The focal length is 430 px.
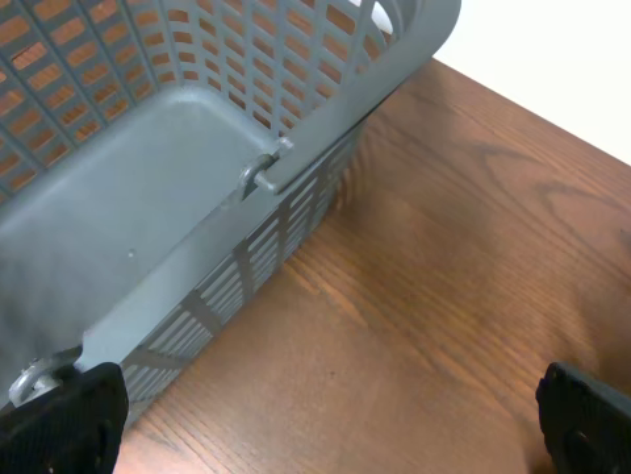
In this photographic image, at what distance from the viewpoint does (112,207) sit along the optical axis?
0.443 metres

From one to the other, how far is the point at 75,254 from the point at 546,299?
480 millimetres

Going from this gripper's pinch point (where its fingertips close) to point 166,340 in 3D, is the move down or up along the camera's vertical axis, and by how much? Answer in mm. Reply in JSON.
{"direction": "down", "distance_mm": 24}

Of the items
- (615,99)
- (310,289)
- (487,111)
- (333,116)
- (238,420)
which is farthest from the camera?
(487,111)

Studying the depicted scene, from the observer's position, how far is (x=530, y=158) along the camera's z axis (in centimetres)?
50.5

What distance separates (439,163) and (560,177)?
0.148 m

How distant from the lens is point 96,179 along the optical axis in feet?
1.486

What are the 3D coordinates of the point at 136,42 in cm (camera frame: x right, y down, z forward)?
(-17.2, -18.6, 41.3)

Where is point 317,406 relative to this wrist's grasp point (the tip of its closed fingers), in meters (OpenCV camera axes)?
(0.000, 0.121, 0.295)

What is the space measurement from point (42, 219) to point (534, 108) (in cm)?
57.7

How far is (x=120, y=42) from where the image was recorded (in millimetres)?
402

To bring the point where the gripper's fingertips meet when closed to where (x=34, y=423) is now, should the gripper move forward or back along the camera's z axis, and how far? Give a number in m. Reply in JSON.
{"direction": "back", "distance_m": 0.022}

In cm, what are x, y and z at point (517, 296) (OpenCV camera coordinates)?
(21.1, 6.3, 43.9)

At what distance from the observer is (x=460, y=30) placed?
1.668ft

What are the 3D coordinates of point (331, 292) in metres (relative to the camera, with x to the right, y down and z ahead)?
(0.017, 0.056, 0.430)

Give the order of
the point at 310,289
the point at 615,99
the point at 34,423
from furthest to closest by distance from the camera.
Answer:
1. the point at 615,99
2. the point at 310,289
3. the point at 34,423

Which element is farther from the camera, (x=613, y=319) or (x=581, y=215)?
(x=581, y=215)

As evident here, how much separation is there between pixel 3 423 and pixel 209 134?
0.441 meters

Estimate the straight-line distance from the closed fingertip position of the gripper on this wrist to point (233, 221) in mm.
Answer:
90

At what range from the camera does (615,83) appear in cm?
44.8

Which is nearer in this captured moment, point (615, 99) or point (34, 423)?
point (34, 423)

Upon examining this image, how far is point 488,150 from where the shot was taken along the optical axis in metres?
0.506

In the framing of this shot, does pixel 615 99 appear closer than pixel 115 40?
No

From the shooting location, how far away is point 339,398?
393 mm

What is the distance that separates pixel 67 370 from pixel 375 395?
0.312 meters

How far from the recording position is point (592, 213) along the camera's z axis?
48.1 centimetres

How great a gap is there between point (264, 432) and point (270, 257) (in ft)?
0.556
